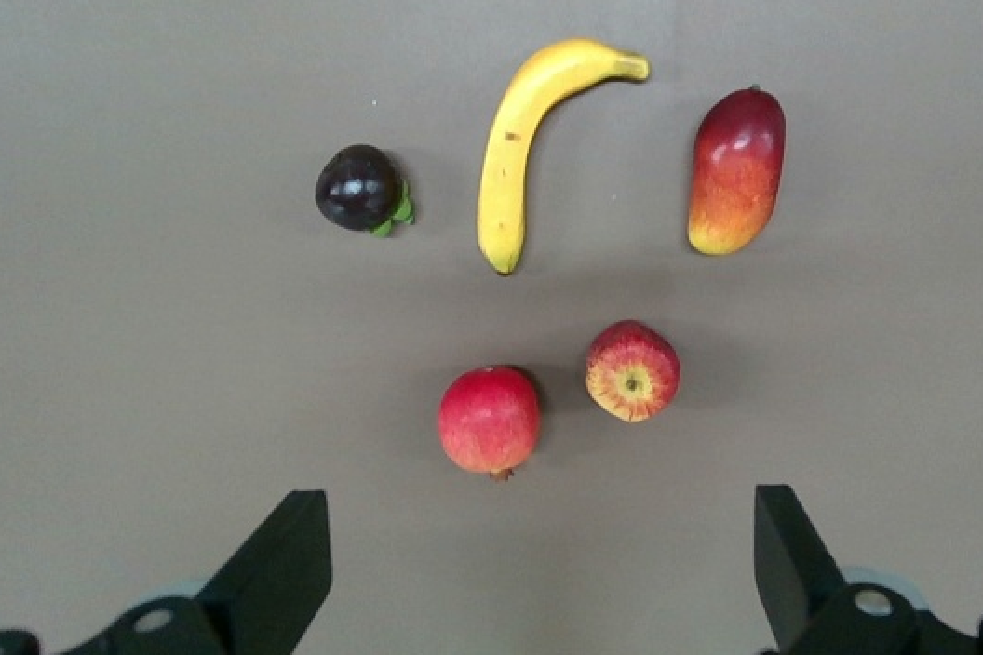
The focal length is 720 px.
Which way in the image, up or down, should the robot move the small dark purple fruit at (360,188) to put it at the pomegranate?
down

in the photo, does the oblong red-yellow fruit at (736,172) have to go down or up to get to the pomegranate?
down

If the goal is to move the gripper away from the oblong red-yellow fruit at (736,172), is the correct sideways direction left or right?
left

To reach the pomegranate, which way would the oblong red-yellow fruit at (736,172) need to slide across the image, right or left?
left

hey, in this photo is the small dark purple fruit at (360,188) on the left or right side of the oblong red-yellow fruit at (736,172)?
left

